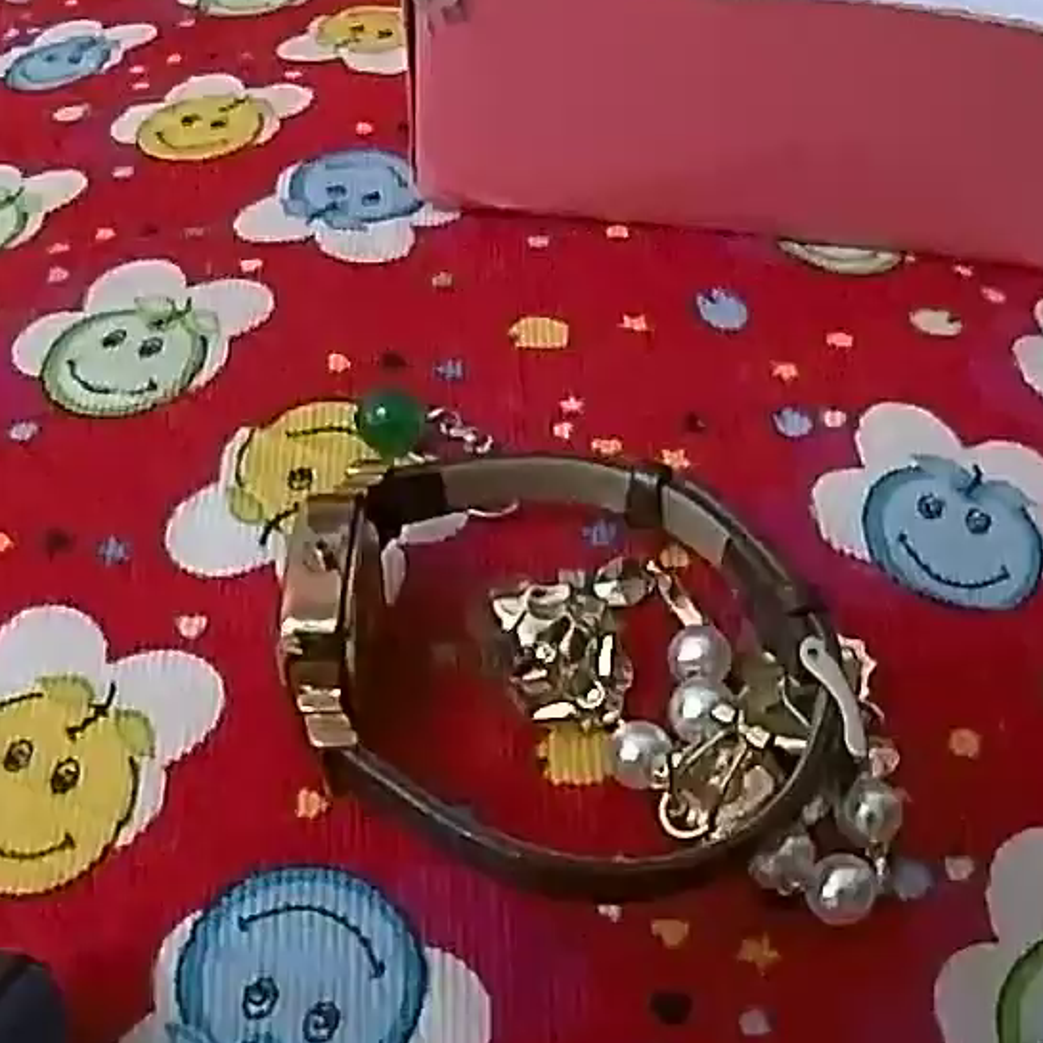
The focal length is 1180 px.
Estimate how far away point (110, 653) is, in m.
0.143
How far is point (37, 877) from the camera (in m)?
0.124
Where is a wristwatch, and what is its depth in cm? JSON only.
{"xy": [789, 735], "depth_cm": 13.7}
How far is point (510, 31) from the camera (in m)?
0.172
